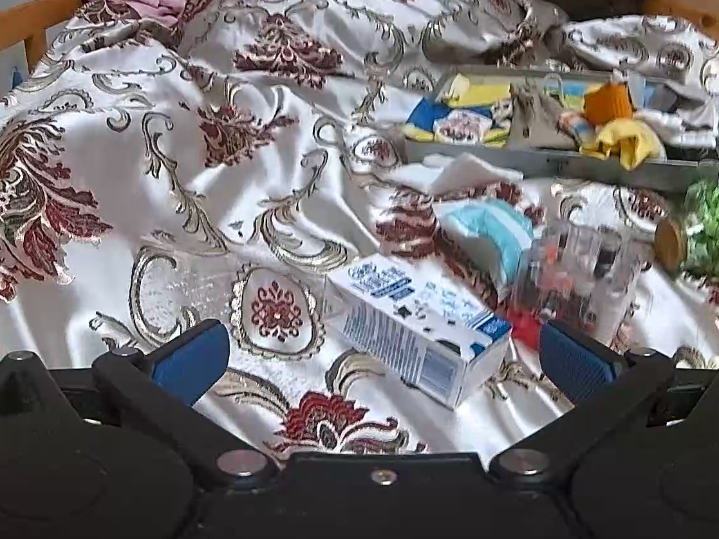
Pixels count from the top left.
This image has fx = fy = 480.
On screen, must the white-and-blue printed carton seen at column 418, row 326 move down or up to reach the grey shallow tray seen at column 559, row 162?
up

If a person carried the white-and-blue printed carton seen at column 418, row 326 to the grey shallow tray seen at column 559, row 162, would they be moving it farther from the camera or closer to the camera?
farther

Where is the white-and-blue printed carton seen at column 418, row 326 vertically in the frame compared to the crumpled light-blue soft cloth seen at column 485, row 225, up or down?
down

The grey shallow tray seen at column 559, row 162 is fixed in place; which horizontal direction should the white-and-blue printed carton seen at column 418, row 326 be shifted to reach it?
right

